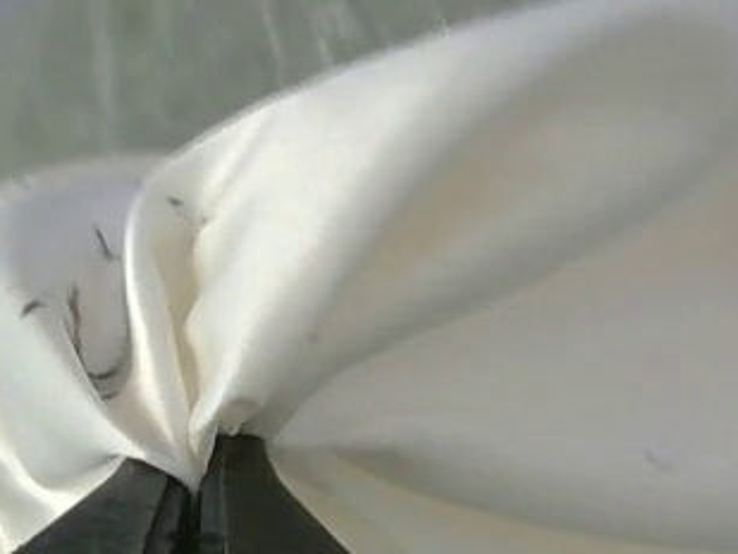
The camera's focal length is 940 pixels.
Operator: Could you estimate how far the surface at (x=302, y=271) is from the camera, in inches? Round it. Number only.
Robot: 5
Operator: Depth to the surface at (x=142, y=505), please. (in inches) Round it. Number only.
Robot: 4
Operator: Compute the depth of the surface at (x=323, y=309) in camera coordinates. (in inches) Round it. Number only.
Robot: 6
Operator: How far from the camera would you say the surface at (x=529, y=1) is, in inches? Round it. Number only.
Robot: 20
Operator: What's the depth of the surface at (x=251, y=521) in this frame, in inches? Round it. Number only.
Robot: 4
